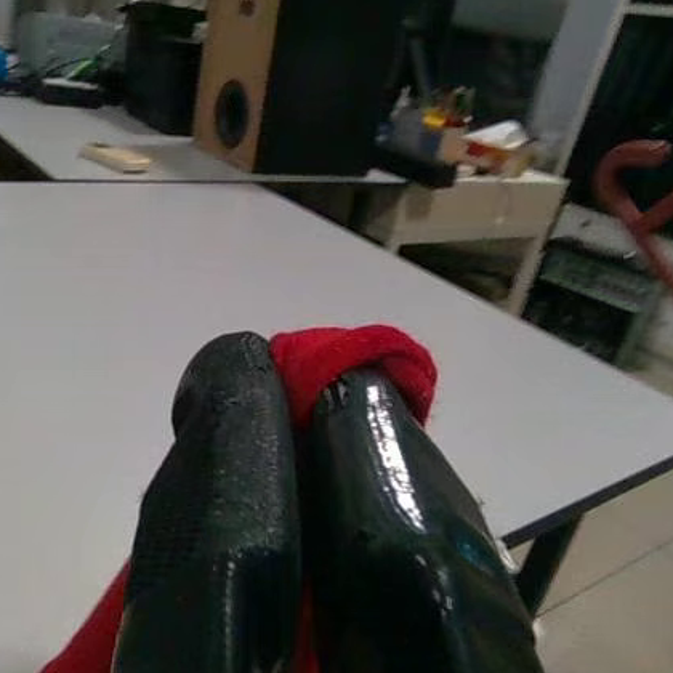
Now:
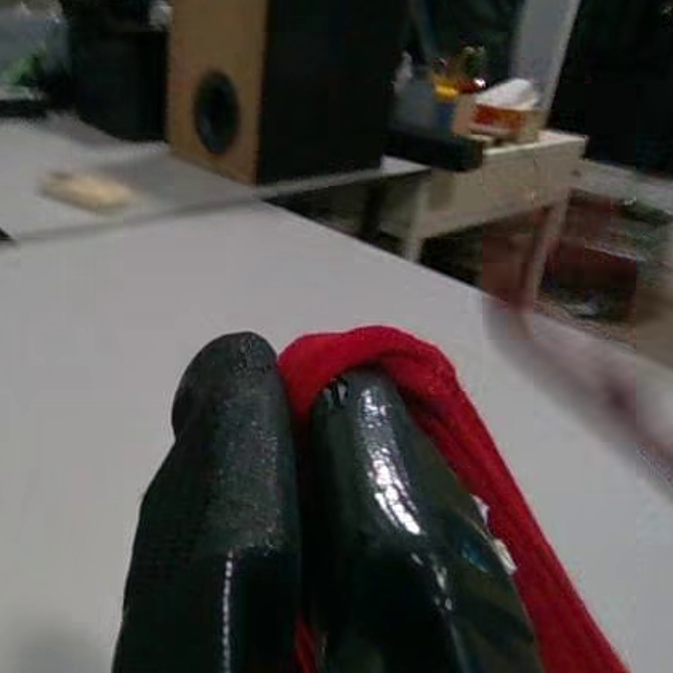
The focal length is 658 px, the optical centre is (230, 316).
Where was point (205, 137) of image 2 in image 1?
[222, 133]
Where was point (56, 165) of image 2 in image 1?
[101, 140]
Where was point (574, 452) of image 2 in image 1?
hidden
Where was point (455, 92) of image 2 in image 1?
[441, 123]
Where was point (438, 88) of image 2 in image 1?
[426, 119]
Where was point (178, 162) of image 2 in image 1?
[198, 151]
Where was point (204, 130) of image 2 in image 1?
[221, 128]
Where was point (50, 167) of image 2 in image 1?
[95, 141]
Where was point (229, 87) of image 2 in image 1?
[243, 95]
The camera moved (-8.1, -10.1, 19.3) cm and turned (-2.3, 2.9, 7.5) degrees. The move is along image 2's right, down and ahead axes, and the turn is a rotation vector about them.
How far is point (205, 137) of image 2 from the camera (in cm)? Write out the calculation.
Same point in image 1: (222, 133)
Lens distortion: small
With the camera's turn undone = (222, 133) rotated by (2.3, -2.9, -7.5) degrees = (162, 109)
Shift in x = 162 - 205 = -43 px
Pixels from centre = 162 - 230 = -68 px
Depth = (focal length * move right - pixels from centre * move ahead) / shift = (658 * (-8.1) - (-68) * 19.3) / (-43) = (-5329.8 - (-1312.4)) / (-43) = -4017.4 / (-43) = 93.4 cm
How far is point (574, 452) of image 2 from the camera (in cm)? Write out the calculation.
Same point in image 1: hidden, so can't triangulate
Estimated depth: about 40.2 cm
